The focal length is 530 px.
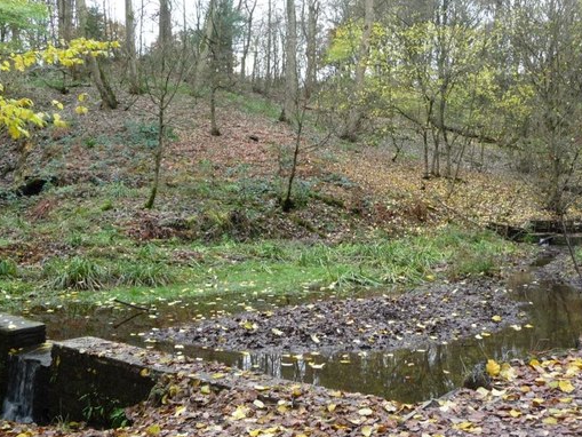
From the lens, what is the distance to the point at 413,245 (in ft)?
43.0

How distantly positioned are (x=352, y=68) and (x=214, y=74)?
17.9 ft

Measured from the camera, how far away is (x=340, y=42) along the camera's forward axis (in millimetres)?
26049

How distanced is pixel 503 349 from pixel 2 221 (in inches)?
465

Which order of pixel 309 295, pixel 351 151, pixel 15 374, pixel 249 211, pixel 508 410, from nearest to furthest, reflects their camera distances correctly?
1. pixel 508 410
2. pixel 15 374
3. pixel 309 295
4. pixel 249 211
5. pixel 351 151

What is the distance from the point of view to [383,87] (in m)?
19.8

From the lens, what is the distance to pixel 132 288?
9472 millimetres

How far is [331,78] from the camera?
77.0 ft

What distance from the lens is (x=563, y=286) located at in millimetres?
9958

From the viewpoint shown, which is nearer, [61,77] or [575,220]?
[575,220]

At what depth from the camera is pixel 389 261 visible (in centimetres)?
1143

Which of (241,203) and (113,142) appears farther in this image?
(113,142)

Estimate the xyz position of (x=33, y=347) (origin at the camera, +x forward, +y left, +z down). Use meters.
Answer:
(6.43, 3.00, 1.51)

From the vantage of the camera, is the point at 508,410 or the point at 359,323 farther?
the point at 359,323

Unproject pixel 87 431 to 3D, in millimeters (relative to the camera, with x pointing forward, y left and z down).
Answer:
(5179, 1925, 2023)

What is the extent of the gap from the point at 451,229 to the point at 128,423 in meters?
12.1

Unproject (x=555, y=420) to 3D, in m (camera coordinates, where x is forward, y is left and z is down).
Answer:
(3.91, -1.98, 1.51)

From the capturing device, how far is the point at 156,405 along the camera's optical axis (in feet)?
16.0

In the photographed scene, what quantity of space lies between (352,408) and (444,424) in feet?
2.39

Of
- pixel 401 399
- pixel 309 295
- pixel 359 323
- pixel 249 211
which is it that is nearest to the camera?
pixel 401 399

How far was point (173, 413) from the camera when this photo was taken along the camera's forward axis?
452cm

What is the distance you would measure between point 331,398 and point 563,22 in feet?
41.4

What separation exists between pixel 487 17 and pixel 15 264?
65.9 ft
